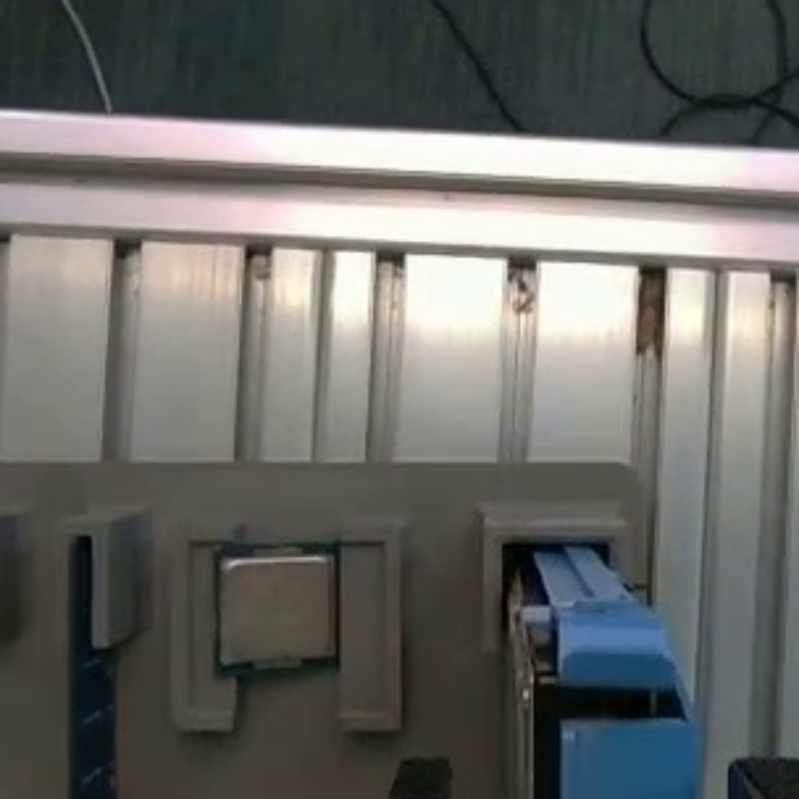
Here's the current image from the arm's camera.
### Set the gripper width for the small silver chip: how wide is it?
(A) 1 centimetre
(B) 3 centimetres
B

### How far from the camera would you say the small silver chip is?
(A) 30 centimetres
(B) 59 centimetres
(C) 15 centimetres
A

